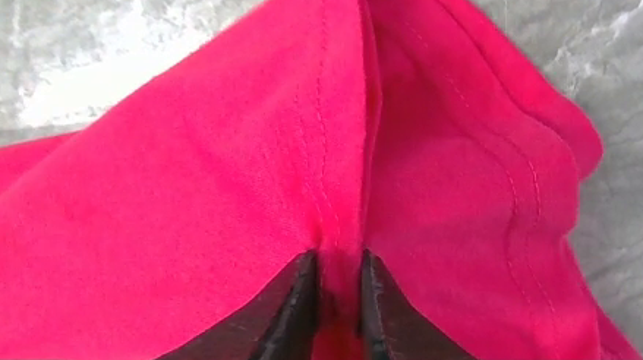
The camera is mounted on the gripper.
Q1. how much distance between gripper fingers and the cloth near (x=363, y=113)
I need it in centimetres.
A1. 5.4 centimetres, roughly.

